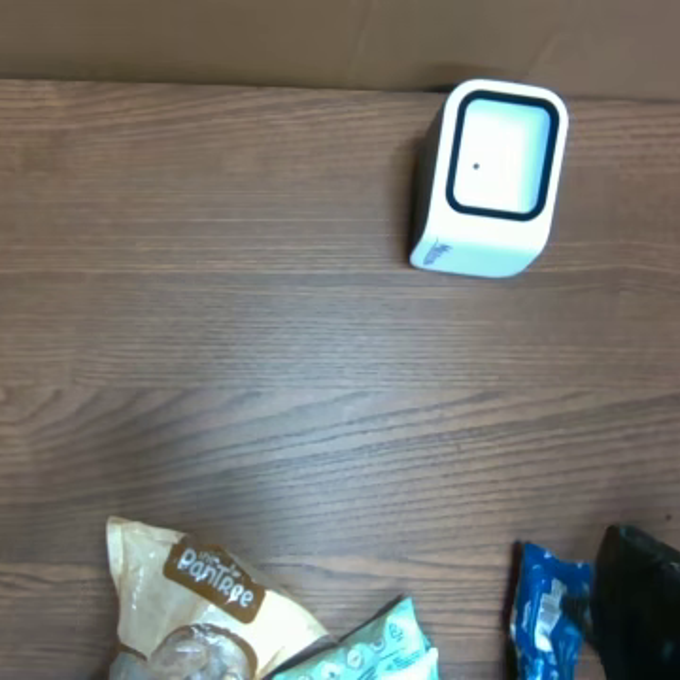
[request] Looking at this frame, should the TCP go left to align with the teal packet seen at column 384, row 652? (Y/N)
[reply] N
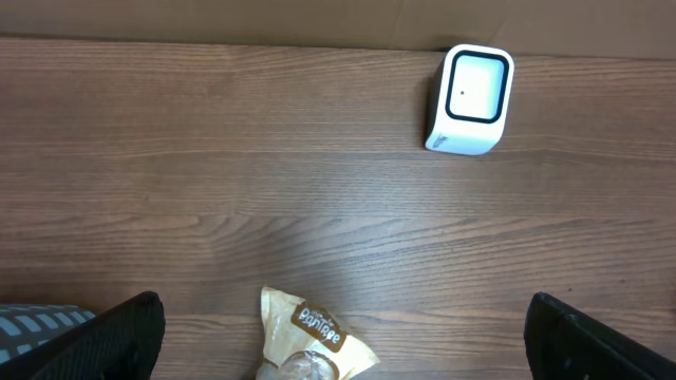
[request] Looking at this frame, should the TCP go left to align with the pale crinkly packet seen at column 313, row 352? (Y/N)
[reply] Y
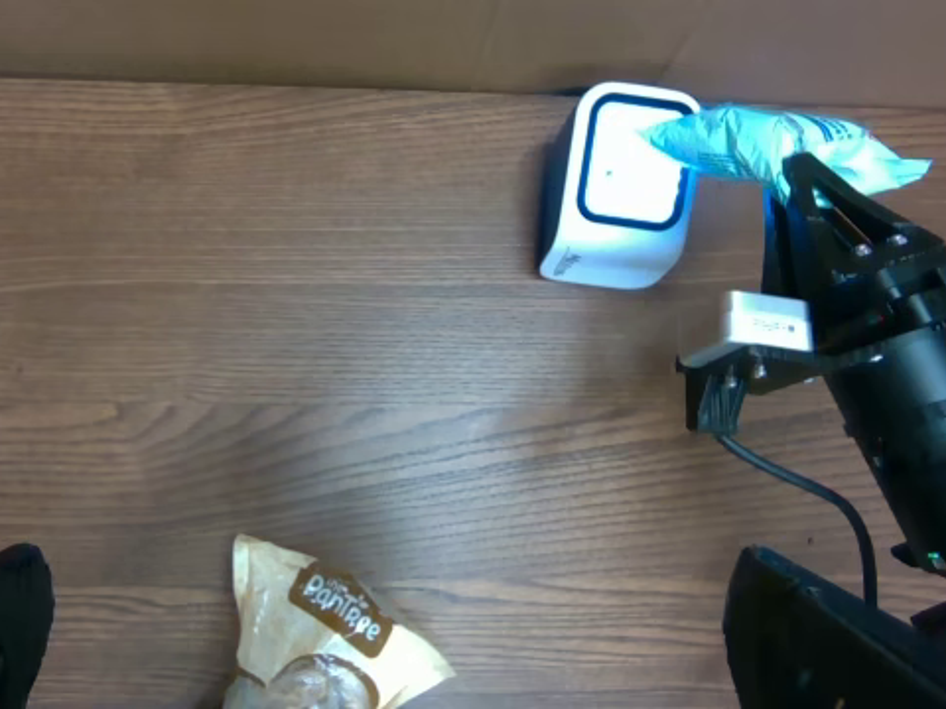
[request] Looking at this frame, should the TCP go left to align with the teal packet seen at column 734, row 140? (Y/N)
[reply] N
